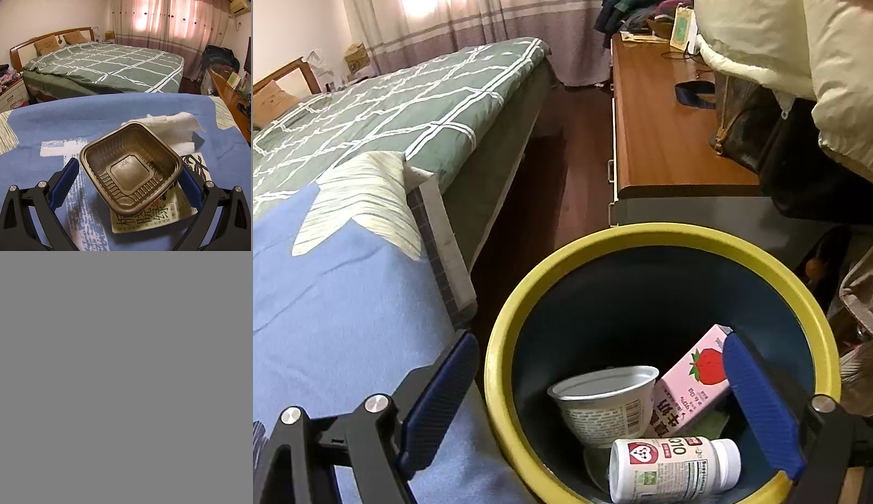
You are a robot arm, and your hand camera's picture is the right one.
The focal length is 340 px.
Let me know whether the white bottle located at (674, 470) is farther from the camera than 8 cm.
yes

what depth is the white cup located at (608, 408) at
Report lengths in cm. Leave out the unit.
22.3

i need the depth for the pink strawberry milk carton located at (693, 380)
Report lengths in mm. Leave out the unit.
254

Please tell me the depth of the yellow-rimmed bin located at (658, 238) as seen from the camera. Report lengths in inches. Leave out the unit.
10.5

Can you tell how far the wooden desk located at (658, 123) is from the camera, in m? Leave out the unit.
0.696

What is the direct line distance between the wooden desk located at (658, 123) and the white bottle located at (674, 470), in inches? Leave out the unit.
27.4

